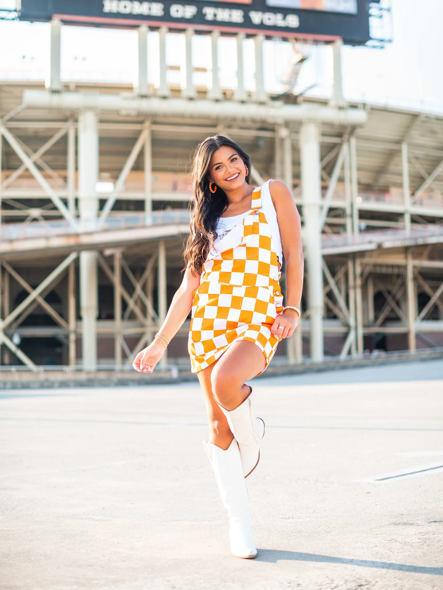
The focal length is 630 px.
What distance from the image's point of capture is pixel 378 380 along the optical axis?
16.1 meters

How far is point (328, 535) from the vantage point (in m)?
2.85

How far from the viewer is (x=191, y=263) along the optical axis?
3.15m

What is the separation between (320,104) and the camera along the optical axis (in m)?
36.8

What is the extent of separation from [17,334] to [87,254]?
683cm

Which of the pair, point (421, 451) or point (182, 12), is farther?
point (182, 12)

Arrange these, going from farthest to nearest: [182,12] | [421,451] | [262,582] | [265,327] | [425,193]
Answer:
[425,193] → [182,12] → [421,451] → [265,327] → [262,582]

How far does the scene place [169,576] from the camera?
2.32 metres

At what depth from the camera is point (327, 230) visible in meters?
41.2

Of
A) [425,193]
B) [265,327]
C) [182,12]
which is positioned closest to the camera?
[265,327]

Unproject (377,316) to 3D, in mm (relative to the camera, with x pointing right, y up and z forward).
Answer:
(11778, -1623, 47750)

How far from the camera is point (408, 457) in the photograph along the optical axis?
498 cm

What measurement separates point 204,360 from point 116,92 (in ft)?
110

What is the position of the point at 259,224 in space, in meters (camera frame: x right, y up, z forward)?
(0.18, 0.33, 2.99)

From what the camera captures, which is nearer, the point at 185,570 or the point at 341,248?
the point at 185,570

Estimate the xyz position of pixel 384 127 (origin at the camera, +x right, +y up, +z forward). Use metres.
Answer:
(10.25, 10.56, 39.88)

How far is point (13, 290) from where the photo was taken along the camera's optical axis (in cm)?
4131

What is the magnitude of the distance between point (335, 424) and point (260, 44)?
2985cm

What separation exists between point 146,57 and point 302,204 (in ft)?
37.9

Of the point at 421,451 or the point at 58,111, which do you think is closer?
the point at 421,451

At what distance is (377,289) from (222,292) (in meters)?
45.6

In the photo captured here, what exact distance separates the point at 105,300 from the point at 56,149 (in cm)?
1054

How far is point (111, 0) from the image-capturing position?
102 feet
